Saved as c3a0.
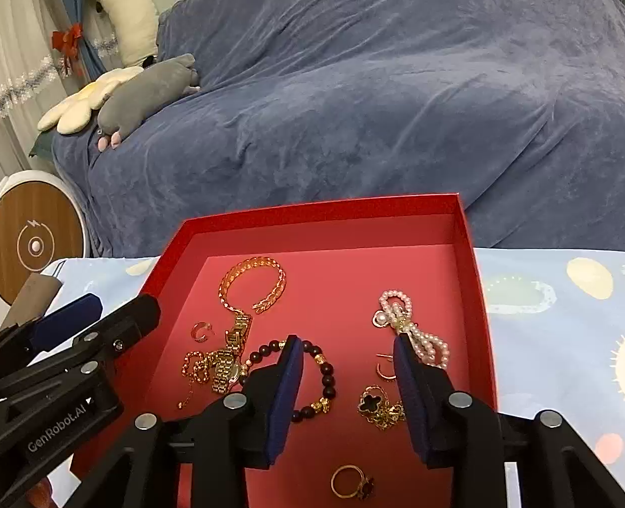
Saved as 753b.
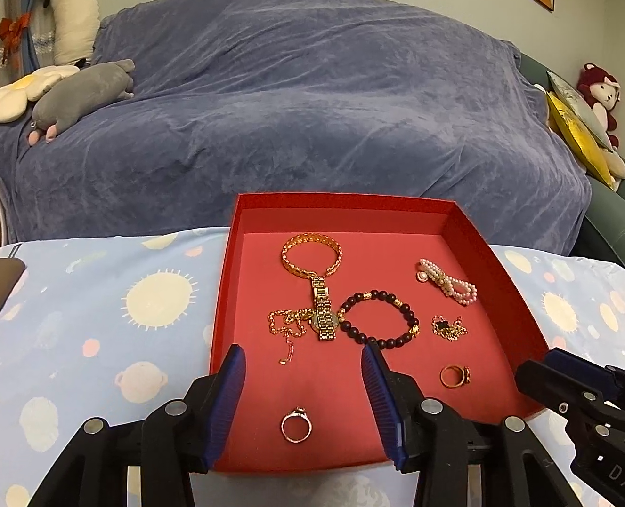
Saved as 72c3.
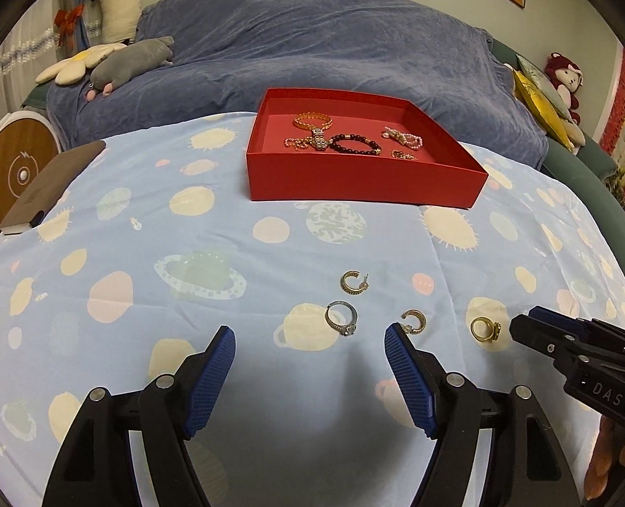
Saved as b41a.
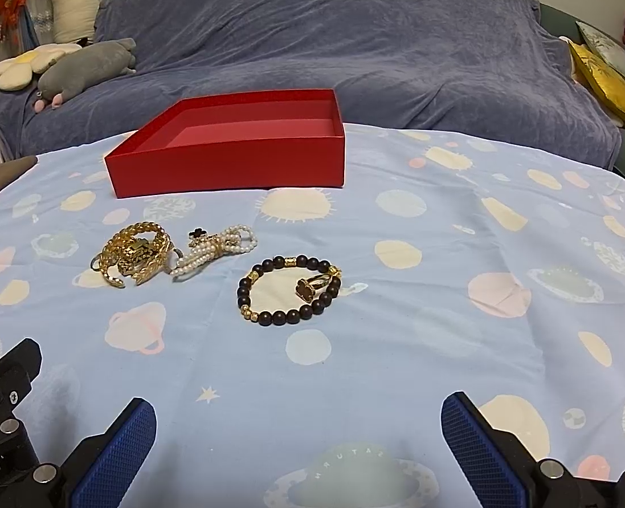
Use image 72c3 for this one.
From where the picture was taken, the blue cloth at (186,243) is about 186 millimeters away.
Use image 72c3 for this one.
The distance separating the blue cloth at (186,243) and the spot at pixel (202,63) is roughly 1029 millimeters.
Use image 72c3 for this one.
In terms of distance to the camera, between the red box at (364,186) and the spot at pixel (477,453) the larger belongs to the red box at (364,186).
